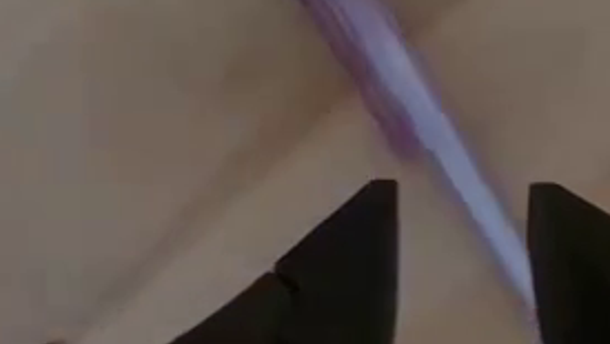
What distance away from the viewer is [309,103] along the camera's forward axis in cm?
14.5

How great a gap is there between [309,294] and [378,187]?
0.106ft

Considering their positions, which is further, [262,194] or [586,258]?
[262,194]

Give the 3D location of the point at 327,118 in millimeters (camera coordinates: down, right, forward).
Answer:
(-11, 5, 145)

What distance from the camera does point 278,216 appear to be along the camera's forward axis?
153 millimetres

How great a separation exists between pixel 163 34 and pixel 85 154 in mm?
29

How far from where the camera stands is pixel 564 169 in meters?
0.148

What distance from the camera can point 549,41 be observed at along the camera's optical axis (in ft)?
0.456

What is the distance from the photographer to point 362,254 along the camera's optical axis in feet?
0.262

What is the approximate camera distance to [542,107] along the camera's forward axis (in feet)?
0.471

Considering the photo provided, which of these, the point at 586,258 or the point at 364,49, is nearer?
the point at 586,258

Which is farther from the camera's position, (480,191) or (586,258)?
(480,191)

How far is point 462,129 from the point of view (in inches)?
5.72

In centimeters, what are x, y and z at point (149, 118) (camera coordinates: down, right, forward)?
(-1.1, -3.0, 14.6)

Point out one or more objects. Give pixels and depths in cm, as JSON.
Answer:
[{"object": "pinkish pen", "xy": [391, 114], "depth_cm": 14.3}]

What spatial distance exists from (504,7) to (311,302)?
3.53 inches

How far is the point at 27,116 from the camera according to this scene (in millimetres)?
147
